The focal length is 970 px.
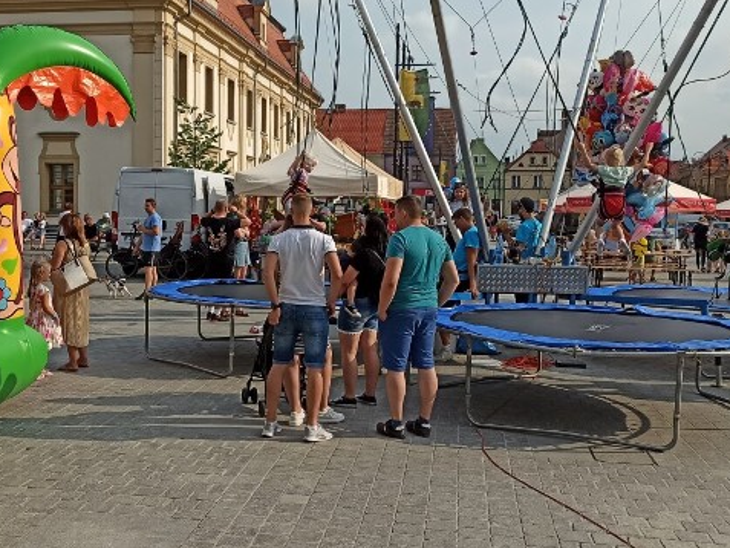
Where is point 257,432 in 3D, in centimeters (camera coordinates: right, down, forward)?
(-75, 111, 673)

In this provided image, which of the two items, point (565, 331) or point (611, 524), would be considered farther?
point (565, 331)

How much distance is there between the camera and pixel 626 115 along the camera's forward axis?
14.3m

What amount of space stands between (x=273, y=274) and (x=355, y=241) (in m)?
1.54

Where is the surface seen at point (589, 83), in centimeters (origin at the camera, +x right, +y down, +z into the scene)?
(330, -282, 1461)

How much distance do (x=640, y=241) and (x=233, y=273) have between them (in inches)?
321

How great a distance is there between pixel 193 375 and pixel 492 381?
2.73 meters

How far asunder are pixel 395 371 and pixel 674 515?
2043 millimetres

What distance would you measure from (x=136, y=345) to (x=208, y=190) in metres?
11.4

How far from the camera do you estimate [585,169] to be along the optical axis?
1434 cm

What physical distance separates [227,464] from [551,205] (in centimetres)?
642

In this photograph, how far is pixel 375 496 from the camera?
5.35m

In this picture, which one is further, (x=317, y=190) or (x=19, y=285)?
(x=317, y=190)

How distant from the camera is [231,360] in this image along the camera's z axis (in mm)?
8828

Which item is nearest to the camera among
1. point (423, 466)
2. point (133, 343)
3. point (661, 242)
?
point (423, 466)

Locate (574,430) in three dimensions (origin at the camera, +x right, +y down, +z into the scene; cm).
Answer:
(150, 113, 718)

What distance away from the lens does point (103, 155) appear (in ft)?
99.7

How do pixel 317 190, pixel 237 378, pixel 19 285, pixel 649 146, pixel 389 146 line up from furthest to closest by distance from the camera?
1. pixel 389 146
2. pixel 317 190
3. pixel 649 146
4. pixel 237 378
5. pixel 19 285

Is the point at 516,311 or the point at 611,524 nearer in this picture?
the point at 611,524

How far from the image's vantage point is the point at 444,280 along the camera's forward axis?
282 inches

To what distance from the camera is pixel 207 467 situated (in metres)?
5.80

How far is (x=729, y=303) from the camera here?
1133cm

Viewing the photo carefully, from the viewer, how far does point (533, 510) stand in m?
5.23
